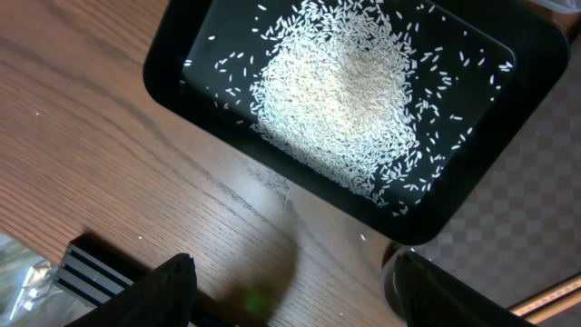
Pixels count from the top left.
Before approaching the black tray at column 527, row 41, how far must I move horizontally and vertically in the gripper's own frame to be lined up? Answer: right 175 millimeters / up 59 millimeters
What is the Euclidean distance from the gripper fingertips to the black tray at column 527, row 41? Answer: 247 millimeters
